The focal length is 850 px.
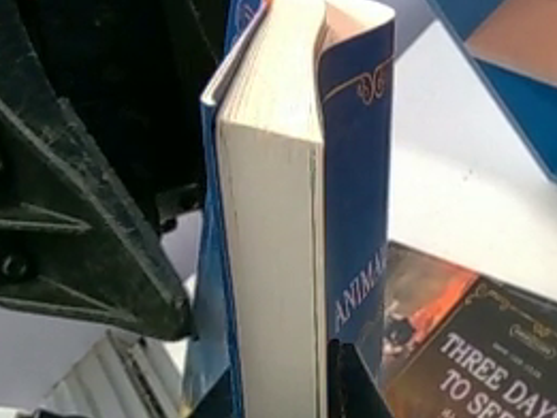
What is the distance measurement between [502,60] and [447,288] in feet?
0.542

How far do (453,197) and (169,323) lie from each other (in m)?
0.507

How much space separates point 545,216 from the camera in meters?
0.592

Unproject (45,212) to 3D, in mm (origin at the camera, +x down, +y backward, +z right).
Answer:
(1, -223, -60)

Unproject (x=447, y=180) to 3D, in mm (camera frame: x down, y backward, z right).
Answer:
(-23, -687, 139)

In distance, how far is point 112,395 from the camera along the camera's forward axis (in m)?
0.800

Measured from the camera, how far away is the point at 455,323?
1.782 feet

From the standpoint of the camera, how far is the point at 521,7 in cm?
51.7

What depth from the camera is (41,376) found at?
87.1 centimetres

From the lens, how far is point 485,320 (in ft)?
1.730

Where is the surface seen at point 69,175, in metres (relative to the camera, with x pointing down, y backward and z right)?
(-0.008, -0.204, -0.049)

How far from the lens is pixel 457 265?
59.1 centimetres

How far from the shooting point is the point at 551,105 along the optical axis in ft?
1.880

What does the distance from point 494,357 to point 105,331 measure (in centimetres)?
48.6

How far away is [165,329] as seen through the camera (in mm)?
192

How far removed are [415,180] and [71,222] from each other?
0.527 meters

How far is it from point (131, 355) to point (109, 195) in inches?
25.37

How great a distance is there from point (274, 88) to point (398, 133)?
0.683 m
